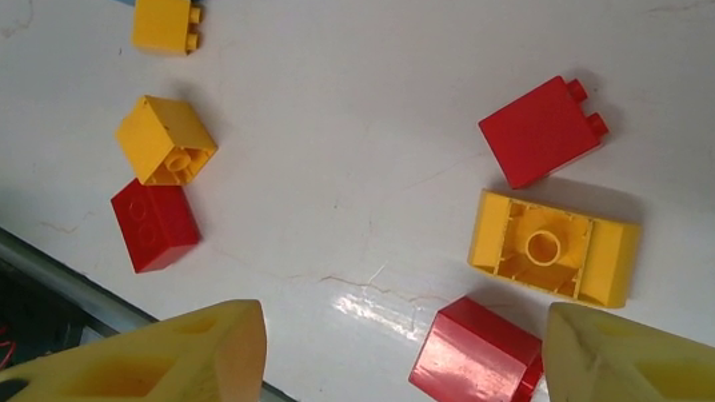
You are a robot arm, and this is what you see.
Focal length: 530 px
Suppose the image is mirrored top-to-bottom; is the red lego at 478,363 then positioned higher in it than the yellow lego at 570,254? Yes
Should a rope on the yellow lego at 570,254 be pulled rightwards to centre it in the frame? No
